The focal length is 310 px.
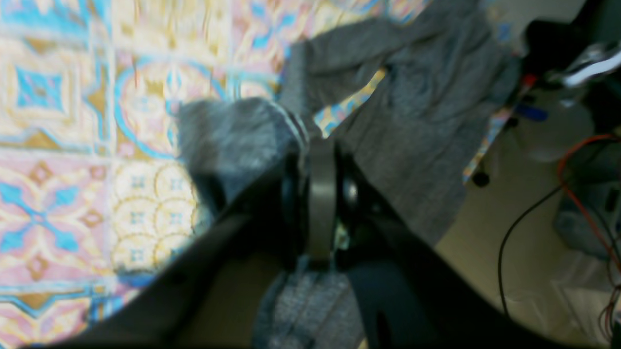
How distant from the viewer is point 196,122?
0.280 meters

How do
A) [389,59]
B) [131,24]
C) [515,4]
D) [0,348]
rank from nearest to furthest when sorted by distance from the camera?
[0,348], [131,24], [389,59], [515,4]

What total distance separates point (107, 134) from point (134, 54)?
0.074 meters

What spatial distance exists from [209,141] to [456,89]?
316 millimetres

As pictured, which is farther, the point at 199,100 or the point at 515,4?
the point at 515,4

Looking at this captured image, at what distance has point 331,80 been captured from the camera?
339mm

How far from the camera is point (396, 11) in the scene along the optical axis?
1.249ft

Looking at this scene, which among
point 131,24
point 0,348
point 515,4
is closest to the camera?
point 0,348

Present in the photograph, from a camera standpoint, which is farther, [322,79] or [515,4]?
[515,4]

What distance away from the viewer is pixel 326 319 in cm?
31.1

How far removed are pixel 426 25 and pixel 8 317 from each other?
496 mm

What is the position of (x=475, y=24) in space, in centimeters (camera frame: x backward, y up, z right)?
(-42.3, 20.6, 22.6)

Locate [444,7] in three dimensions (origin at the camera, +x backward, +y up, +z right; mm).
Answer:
(-409, 222, 177)

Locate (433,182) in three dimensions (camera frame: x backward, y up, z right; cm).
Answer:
(-38.1, -1.0, 15.2)

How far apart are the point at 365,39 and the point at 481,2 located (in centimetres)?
22.1

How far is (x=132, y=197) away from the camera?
0.263 metres

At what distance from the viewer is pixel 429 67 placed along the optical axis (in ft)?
1.268

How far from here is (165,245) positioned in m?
0.268

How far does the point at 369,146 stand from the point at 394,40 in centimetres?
13.2

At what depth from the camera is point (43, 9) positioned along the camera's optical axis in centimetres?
25.1

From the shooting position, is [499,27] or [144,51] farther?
[499,27]

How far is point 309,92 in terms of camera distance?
326 millimetres

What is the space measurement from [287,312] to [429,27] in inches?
14.80
